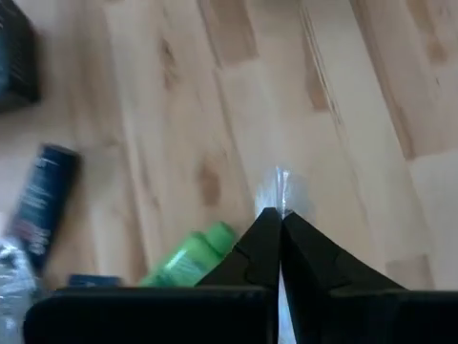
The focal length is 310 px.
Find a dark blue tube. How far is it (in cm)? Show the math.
Location: (42, 206)
Endpoints: (25, 249), (61, 146)
Apparent size = sqrt((61 - 25)^2 + (249 - 146)^2) = 109 px
Actual size: about 9.2 cm
Distance = focal length * actual size / apparent size = 310 * 9.2 / 109 = 26.2 cm
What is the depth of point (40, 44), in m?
0.304
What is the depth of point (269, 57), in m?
0.270
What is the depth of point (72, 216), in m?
0.269
